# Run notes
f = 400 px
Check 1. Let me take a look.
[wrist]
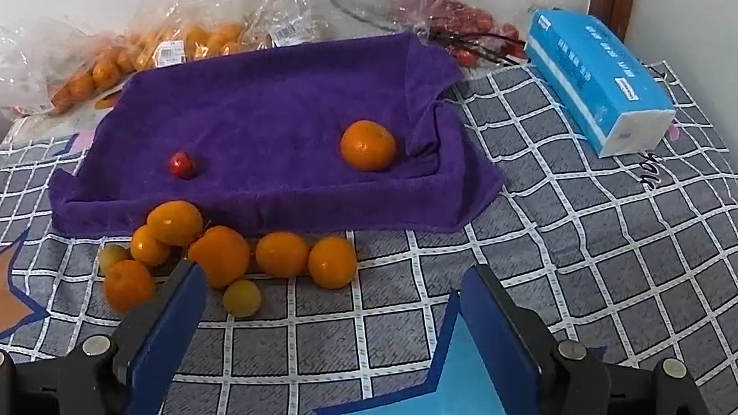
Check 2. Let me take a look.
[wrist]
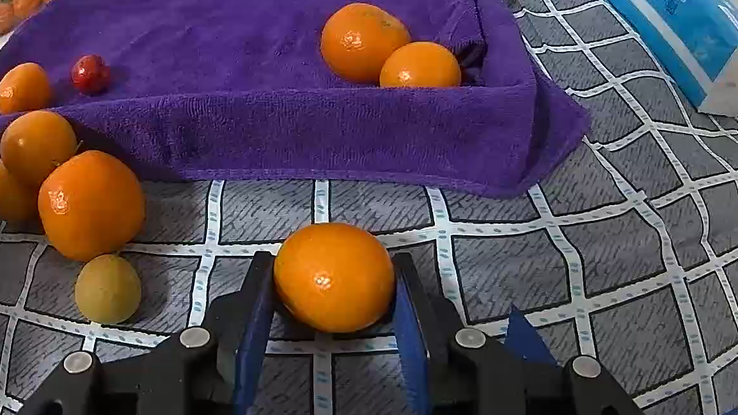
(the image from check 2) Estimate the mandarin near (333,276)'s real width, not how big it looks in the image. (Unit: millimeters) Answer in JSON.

{"value_mm": 33}

